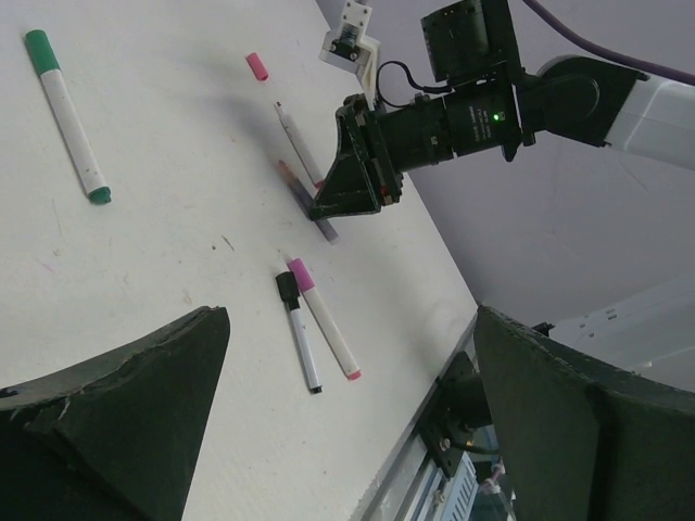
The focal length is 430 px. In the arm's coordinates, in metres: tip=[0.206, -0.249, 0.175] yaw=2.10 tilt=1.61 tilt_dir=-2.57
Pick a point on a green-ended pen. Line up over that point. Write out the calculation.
Green-ended pen: pixel (98, 190)
Where the gripper would land: (124, 428)
Offset right in the picture ≈ -0.073 m
Offset up in the picture ≈ 0.121 m
Picture right, in the arm's axes = (cos(yaw), sin(yaw)) = (cos(2.10), sin(2.10)) = (-0.505, 0.863)
Picture up, in the arm's axes = (-sin(yaw), cos(yaw)) = (-0.863, -0.505)
Move = offset right · picture right + offset up · picture up = -0.073 · (-0.505, 0.863) + 0.121 · (-0.863, -0.505) = (-0.068, -0.124) m
Goal = tip + move = (0.206, -0.249) + (-0.068, -0.124) = (0.138, -0.373) m
Distance to move = √((-0.068)² + (-0.124)²) = 0.141 m
Lined up before the move (within 0.02 m)? 0.141 ≥ 0.02, so no
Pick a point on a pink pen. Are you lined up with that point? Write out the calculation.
Pink pen: pixel (307, 288)
Where the gripper would land: (124, 428)
Offset right in the picture ≈ 0.107 m
Offset up in the picture ≈ 0.160 m
Picture right, in the arm's axes = (cos(yaw), sin(yaw)) = (cos(2.10), sin(2.10)) = (-0.505, 0.863)
Picture up, in the arm's axes = (-sin(yaw), cos(yaw)) = (-0.863, -0.505)
Move = offset right · picture right + offset up · picture up = 0.107 · (-0.505, 0.863) + 0.160 · (-0.863, -0.505) = (-0.192, 0.012) m
Goal = tip + move = (0.206, -0.249) + (-0.192, 0.012) = (0.014, -0.237) m
Distance to move = √((-0.192)² + 0.012²) = 0.192 m
Lined up (within 0.02 m)? 0.192 ≥ 0.02, so no
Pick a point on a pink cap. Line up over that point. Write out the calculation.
Pink cap: pixel (298, 268)
Where the gripper would land: (124, 428)
Offset right in the picture ≈ 0.093 m
Offset up in the picture ≈ 0.173 m
Picture right, in the arm's axes = (cos(yaw), sin(yaw)) = (cos(2.10), sin(2.10)) = (-0.505, 0.863)
Picture up, in the arm's axes = (-sin(yaw), cos(yaw)) = (-0.863, -0.505)
Move = offset right · picture right + offset up · picture up = 0.093 · (-0.505, 0.863) + 0.173 · (-0.863, -0.505) = (-0.196, -0.007) m
Goal = tip + move = (0.206, -0.249) + (-0.196, -0.007) = (0.010, -0.256) m
Distance to move = √((-0.196)² + (-0.007)²) = 0.196 m
Lined up before the move (within 0.02 m)? 0.196 ≥ 0.02, so no
